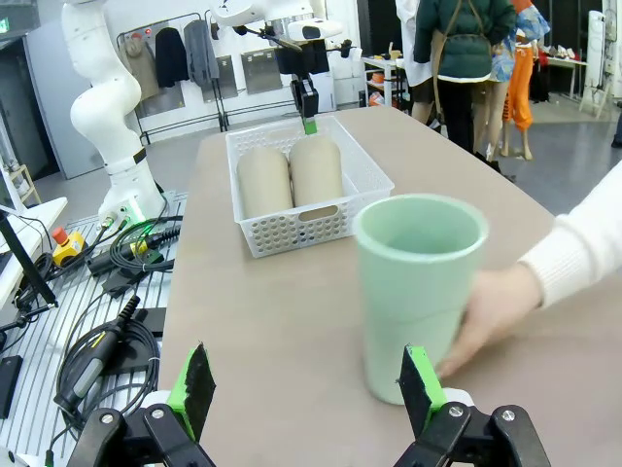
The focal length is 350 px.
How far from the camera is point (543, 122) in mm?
3209

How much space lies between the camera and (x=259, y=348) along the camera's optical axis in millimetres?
356

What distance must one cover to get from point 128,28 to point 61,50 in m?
0.796

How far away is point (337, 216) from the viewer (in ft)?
1.492

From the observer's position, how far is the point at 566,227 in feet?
0.898

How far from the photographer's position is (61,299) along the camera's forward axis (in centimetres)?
67.1

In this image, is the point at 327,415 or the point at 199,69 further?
the point at 199,69

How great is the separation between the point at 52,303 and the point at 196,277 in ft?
1.168

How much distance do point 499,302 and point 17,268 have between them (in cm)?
102.6

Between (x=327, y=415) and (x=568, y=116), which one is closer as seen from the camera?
(x=327, y=415)

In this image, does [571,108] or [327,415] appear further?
[571,108]

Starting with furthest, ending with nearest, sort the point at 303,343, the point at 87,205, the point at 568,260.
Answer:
the point at 87,205 > the point at 303,343 > the point at 568,260

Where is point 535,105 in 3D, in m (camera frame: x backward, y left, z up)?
(-3.729, -2.913, 1.852)

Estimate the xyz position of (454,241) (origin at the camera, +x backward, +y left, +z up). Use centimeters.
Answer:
(-24.8, -10.5, 0.4)

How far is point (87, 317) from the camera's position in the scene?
617 mm

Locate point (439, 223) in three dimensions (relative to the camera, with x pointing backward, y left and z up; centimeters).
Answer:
(-25.5, -9.6, 1.8)

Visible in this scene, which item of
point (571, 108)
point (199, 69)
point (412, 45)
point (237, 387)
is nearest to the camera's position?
point (237, 387)

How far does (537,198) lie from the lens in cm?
202.6

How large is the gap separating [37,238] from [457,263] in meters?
1.067

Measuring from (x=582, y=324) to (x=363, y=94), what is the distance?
3805mm

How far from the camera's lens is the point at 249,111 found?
12.732ft

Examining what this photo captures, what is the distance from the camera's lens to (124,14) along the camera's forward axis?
284.4 cm

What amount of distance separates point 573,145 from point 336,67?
2.733 meters
